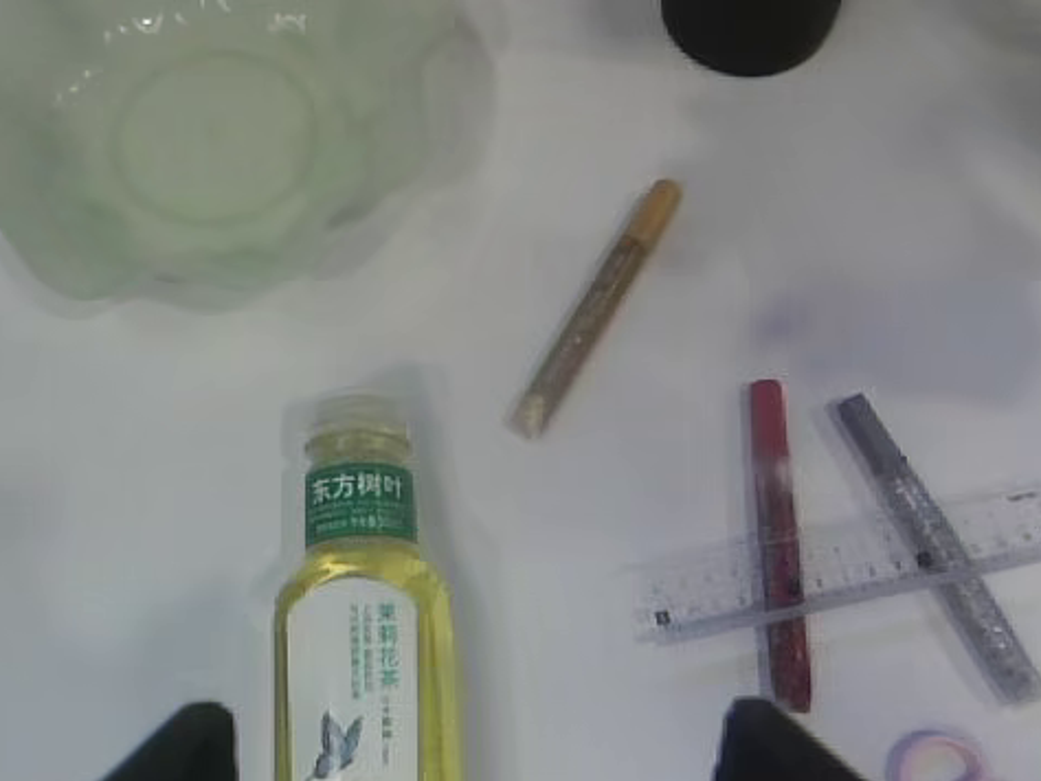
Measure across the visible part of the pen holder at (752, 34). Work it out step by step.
Real span ≈ 6.6 cm
Edge pixels: (673, 39), (824, 39)
Span in pixels = 824 - 673 = 151 px
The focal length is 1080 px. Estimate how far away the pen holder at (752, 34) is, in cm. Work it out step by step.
Distance = focal length × real span / span in pixels = 1080 × 6.6 / 151 = 47.2 cm
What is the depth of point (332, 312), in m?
0.461
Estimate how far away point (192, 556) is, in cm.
42.8
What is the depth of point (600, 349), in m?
0.451
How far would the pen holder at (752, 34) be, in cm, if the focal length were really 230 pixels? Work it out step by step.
Distance = focal length × real span / span in pixels = 230 × 6.6 / 151 = 10.1 cm
